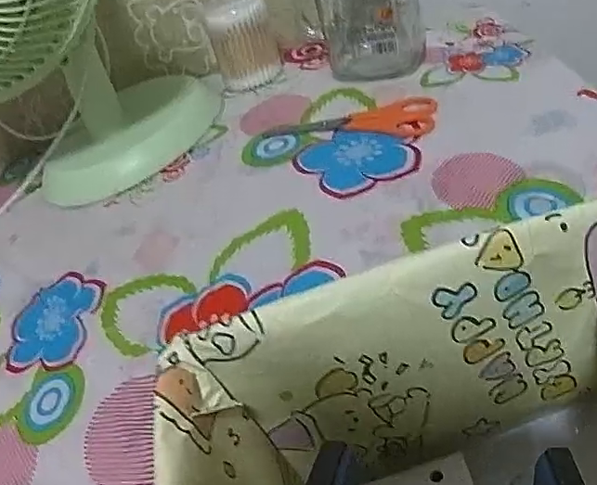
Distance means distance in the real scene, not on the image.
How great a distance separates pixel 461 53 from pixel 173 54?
0.282 meters

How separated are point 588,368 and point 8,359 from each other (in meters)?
0.320

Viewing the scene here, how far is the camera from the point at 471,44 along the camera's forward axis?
0.457 meters

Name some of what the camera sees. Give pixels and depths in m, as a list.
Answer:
- yellow cartoon-print box (396, 312): 0.137 m
- cotton swab tub (245, 38): 0.466 m

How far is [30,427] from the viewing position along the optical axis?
0.896 feet

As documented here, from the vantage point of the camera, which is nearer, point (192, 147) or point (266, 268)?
point (266, 268)

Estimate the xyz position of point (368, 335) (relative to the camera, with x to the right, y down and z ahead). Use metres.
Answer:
(0.017, 0.023, 0.139)

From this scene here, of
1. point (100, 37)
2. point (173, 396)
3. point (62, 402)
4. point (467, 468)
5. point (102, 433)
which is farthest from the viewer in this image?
point (100, 37)

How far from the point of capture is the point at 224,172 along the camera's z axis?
39.4 cm

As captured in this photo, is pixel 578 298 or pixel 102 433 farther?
pixel 102 433

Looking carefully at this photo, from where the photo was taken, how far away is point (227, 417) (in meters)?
0.141

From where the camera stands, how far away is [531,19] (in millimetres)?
569

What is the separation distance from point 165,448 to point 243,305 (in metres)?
0.174

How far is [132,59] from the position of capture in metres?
0.542

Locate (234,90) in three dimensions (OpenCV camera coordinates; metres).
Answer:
(-0.061, -0.135, 0.499)

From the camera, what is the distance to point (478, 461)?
0.176 m

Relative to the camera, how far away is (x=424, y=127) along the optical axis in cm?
36.8
